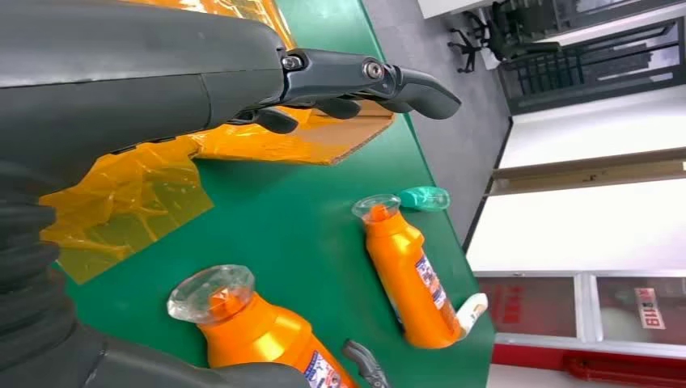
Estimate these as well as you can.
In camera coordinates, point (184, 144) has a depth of 27.4 cm.
